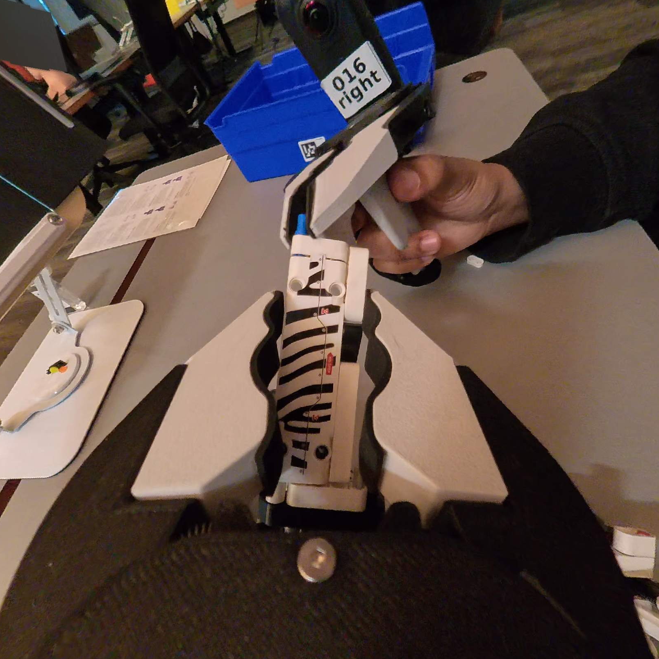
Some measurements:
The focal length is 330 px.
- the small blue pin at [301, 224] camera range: 137 mm.
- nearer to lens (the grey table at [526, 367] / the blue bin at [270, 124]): The grey table.
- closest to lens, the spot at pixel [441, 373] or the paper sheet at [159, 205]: The spot at pixel [441, 373].
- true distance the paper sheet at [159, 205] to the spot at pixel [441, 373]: 663 mm.
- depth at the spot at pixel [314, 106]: 415 mm.
